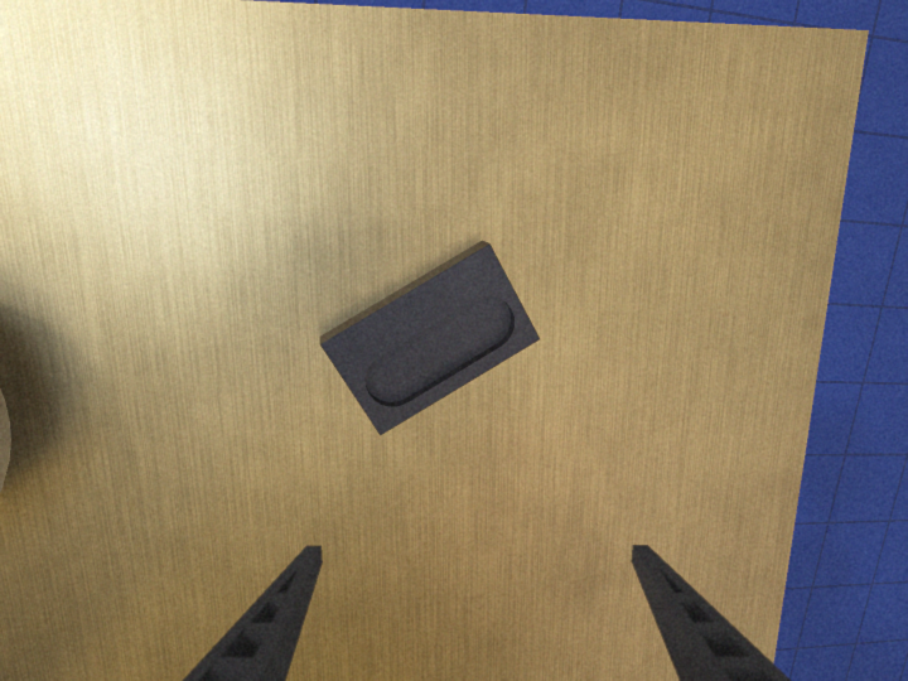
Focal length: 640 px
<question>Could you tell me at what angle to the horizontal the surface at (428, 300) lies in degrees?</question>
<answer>0</answer>
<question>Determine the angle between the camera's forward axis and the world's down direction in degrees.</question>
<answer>18</answer>
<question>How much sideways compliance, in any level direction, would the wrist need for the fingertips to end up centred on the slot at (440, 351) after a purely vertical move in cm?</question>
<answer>2</answer>
